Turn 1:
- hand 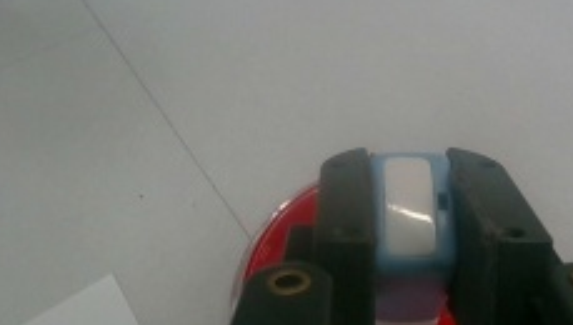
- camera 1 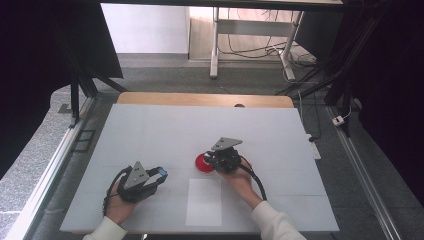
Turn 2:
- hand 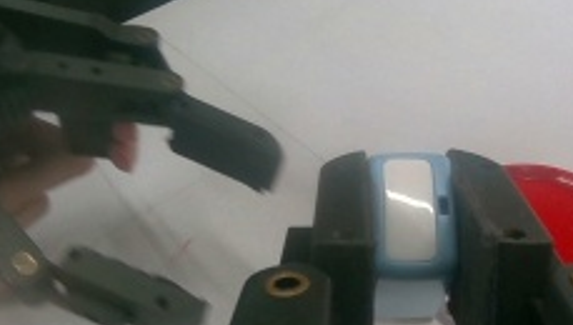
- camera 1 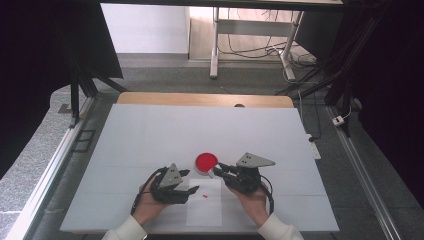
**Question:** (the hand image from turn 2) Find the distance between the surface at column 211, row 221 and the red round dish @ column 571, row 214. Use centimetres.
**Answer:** 16.5 cm

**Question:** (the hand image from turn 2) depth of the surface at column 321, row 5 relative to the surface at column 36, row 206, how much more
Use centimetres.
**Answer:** 18.2 cm

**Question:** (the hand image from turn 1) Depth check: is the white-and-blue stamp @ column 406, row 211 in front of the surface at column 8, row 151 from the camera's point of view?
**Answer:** Yes

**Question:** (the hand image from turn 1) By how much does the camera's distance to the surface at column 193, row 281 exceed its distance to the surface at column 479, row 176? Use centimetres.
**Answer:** 7.7 cm

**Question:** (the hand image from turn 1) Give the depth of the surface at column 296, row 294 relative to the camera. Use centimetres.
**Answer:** 6.3 cm

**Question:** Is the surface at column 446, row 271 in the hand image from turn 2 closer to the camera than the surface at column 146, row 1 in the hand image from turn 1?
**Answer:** Yes

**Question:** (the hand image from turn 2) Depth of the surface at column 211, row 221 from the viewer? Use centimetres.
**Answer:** 27.4 cm

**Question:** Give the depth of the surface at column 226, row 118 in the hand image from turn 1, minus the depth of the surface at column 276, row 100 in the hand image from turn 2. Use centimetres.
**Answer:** -15.1 cm

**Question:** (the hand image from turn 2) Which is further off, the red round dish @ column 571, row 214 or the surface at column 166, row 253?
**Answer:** The surface at column 166, row 253

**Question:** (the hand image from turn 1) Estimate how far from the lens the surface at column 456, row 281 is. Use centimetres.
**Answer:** 7.4 cm

